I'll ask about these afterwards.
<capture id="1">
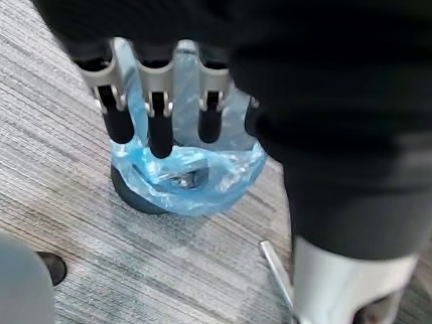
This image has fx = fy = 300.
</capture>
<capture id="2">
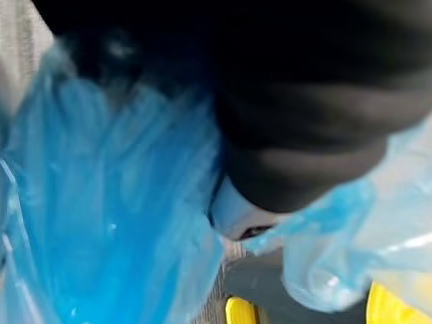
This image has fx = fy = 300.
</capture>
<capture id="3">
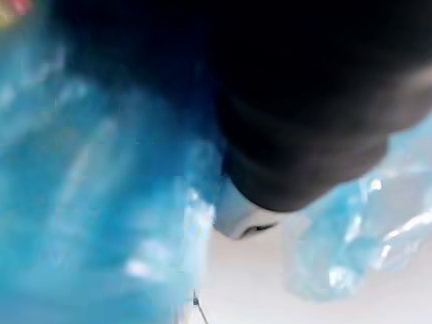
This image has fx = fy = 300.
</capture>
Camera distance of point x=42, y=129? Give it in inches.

Roughly 3.3 inches.

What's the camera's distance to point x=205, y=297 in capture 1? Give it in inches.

Roughly 22.6 inches.

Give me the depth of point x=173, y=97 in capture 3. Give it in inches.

Roughly 3.4 inches.

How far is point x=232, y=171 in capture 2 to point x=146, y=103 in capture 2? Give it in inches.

Roughly 1.1 inches.

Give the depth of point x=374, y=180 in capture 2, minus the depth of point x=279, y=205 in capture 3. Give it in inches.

1.7 inches.

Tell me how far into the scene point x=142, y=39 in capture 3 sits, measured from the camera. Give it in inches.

Roughly 3.1 inches.

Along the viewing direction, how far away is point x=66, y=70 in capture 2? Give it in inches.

Roughly 3.1 inches.

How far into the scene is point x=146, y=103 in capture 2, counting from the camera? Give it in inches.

Roughly 3.2 inches.

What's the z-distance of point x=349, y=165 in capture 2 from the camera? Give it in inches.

Roughly 2.5 inches.

